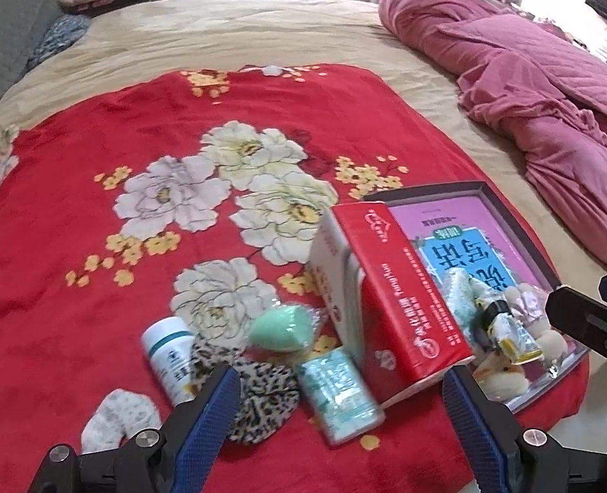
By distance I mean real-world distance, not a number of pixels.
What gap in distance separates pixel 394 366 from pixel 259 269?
0.588 ft

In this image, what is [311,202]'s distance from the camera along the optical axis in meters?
0.431

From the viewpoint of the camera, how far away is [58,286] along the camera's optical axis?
12.46 inches

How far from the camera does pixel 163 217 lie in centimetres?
39.7

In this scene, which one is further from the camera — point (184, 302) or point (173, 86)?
point (173, 86)

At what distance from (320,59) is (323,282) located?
680 millimetres

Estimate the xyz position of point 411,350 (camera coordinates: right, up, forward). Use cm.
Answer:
(7.9, -7.7, 23.3)

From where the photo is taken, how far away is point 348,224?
0.990 feet

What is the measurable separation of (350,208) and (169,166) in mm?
291

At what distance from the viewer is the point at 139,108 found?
1.745 ft

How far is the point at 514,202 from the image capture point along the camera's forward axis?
1.641 ft

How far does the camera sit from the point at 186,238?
37.6 centimetres

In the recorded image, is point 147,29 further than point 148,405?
Yes

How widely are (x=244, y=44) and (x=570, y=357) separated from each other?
99.6 centimetres

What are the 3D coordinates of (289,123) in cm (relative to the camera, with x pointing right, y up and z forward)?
(-2.7, 20.7, 54.4)

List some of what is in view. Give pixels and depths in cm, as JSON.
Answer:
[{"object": "red floral blanket", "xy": [79, 213], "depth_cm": 38.8}, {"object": "green sponge", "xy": [278, 333], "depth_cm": 28.1}, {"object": "small tissue packet", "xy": [343, 393], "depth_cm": 25.9}, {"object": "leopard-print scrunchie", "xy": [259, 393], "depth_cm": 25.9}]

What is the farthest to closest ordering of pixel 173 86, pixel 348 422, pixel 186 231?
pixel 173 86 > pixel 186 231 > pixel 348 422

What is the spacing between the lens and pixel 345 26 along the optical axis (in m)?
1.035
